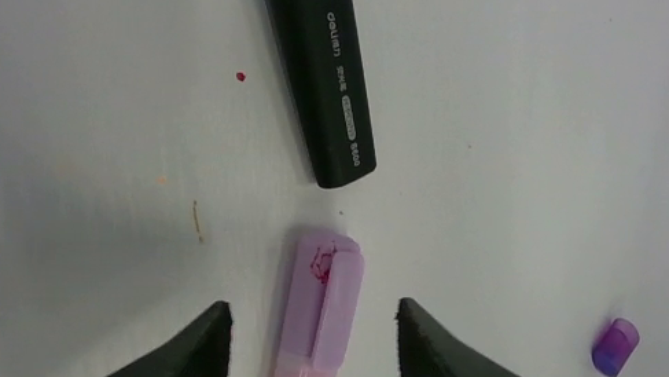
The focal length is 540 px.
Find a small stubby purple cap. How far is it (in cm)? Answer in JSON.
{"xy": [618, 339], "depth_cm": 33.8}
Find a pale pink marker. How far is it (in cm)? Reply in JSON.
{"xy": [329, 270], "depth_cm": 17.6}
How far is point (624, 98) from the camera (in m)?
0.31
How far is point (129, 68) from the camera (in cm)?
14.0
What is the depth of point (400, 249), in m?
0.21
